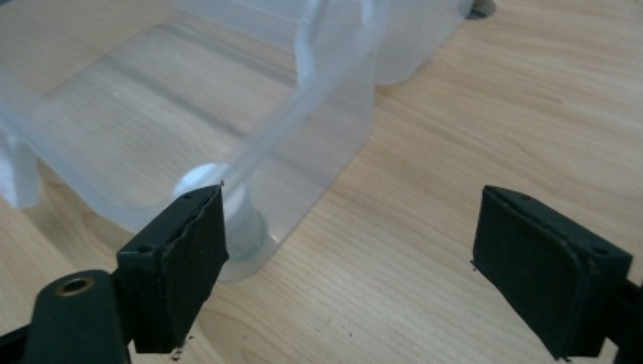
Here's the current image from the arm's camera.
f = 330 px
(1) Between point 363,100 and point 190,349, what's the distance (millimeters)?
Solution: ~193 mm
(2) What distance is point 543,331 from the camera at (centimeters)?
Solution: ~7.3 cm
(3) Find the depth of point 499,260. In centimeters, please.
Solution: ~8.6 cm
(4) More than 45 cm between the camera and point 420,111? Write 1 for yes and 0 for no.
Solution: 0
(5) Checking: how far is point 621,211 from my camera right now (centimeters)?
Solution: ~21.2 cm
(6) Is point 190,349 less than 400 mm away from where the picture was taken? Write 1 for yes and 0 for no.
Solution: 1
